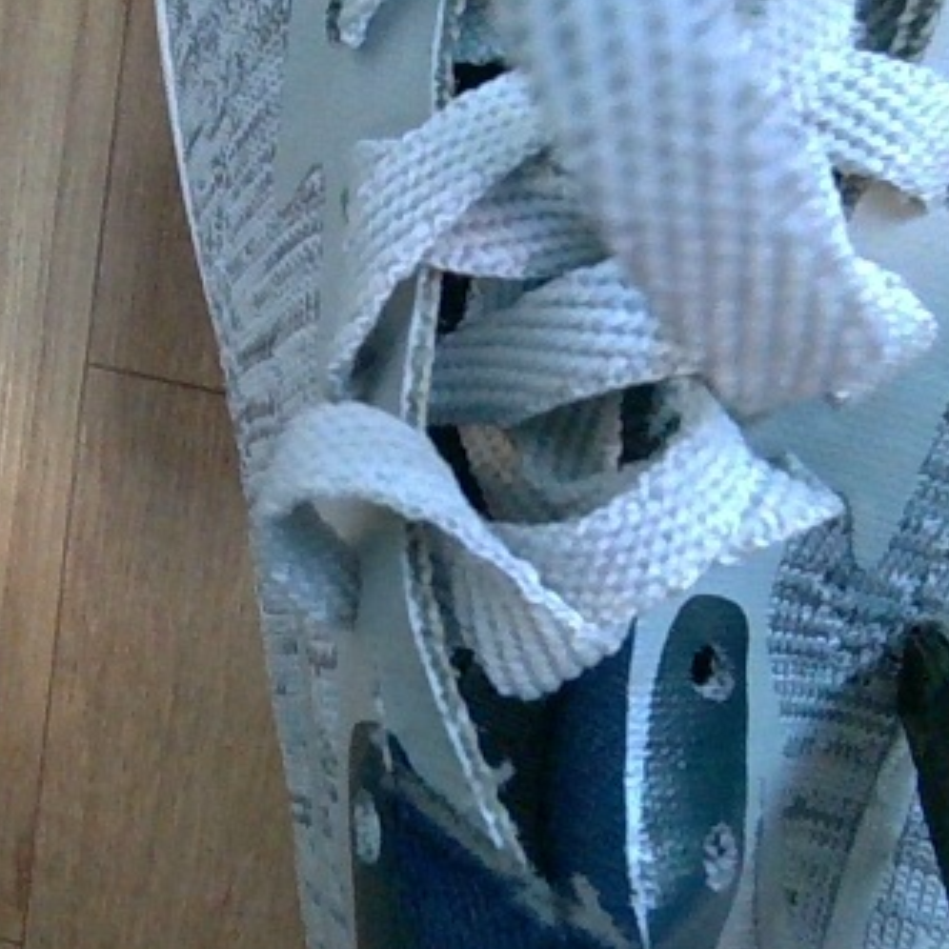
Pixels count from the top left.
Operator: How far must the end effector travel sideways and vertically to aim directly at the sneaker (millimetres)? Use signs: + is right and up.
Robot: 5, 56
